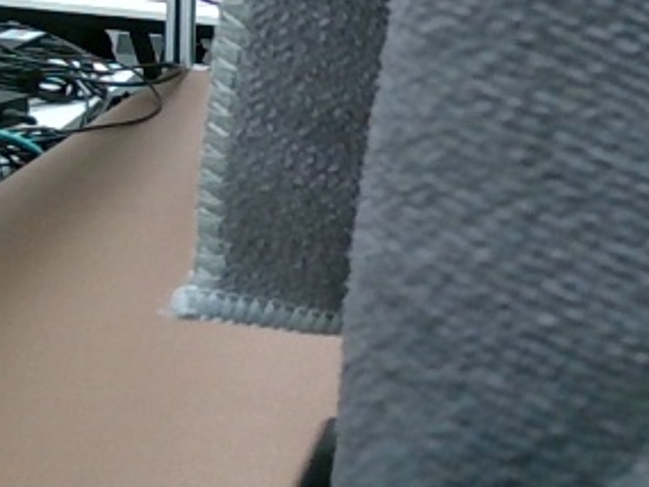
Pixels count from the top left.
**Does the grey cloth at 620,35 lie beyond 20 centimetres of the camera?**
No

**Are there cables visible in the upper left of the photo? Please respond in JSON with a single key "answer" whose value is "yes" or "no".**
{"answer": "yes"}

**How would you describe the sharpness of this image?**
The image is somewhat soft and grainy, with limited fine detail.

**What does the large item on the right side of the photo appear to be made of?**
It appears to be made of a soft, fuzzy woven or knitted fabric.

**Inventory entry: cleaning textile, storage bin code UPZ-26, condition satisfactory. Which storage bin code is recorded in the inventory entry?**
The recorded storage bin code is UPZ-26.

